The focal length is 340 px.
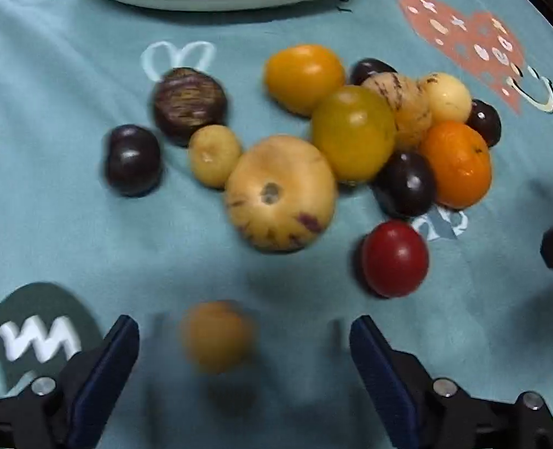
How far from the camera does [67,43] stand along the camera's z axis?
175mm

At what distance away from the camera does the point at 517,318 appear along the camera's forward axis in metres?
0.15

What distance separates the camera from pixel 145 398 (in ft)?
0.38

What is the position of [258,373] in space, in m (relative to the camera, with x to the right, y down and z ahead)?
(-0.006, 0.060, 0.127)

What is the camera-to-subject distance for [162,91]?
15.0cm

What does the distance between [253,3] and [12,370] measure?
0.24m

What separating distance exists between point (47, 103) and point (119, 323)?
0.493 feet

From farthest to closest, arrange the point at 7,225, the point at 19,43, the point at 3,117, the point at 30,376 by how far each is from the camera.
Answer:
1. the point at 19,43
2. the point at 3,117
3. the point at 7,225
4. the point at 30,376

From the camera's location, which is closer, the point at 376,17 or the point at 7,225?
the point at 7,225

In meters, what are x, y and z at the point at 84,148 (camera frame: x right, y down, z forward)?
(-0.099, -0.041, 0.152)

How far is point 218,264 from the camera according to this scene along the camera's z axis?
141 mm

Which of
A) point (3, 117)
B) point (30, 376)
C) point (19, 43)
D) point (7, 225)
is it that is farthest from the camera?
point (19, 43)

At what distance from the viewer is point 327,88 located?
6.16 inches

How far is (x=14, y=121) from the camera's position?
15.3 cm

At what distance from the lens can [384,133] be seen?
0.13m

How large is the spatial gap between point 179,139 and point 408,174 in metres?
0.11

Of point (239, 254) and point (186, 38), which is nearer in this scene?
point (239, 254)

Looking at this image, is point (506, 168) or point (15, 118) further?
point (506, 168)

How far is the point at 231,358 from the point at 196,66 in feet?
0.51

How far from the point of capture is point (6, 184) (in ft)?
0.46

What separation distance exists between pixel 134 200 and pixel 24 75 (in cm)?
13.8

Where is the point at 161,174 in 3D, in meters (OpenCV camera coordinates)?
(-0.054, -0.024, 0.152)

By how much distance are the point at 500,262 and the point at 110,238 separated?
0.670 feet
